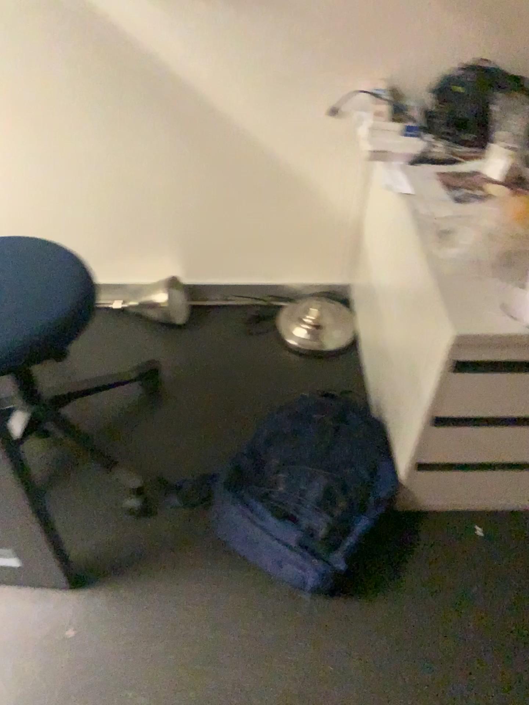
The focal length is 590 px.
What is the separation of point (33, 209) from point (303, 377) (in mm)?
946

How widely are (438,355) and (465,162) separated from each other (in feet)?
1.80

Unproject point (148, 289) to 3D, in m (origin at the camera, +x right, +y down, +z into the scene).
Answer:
(-0.37, -0.18, 1.92)

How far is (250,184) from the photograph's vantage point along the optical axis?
1692 mm

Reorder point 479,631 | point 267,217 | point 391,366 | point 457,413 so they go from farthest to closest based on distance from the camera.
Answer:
point 267,217 → point 391,366 → point 479,631 → point 457,413

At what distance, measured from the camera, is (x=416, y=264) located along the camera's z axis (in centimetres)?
122

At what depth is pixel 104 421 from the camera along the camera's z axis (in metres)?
1.61

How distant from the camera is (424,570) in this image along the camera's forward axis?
4.40ft

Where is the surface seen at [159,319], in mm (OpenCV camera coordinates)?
(-334, -83, 1899)

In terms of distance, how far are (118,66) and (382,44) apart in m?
0.65

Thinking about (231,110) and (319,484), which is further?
(231,110)

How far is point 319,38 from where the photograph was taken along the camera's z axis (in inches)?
55.8

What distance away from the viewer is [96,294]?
1.95 m

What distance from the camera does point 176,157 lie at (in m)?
1.63

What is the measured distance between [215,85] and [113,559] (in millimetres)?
1176

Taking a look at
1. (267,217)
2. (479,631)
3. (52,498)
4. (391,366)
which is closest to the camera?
(479,631)

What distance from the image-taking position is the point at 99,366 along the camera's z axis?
176cm

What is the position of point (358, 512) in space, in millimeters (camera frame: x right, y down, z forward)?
(209, 368, 1296)

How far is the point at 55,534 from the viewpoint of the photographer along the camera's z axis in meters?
1.26

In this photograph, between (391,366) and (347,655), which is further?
(391,366)

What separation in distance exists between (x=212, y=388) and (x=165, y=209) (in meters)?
0.55

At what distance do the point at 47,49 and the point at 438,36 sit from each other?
950mm

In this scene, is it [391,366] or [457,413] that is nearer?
[457,413]
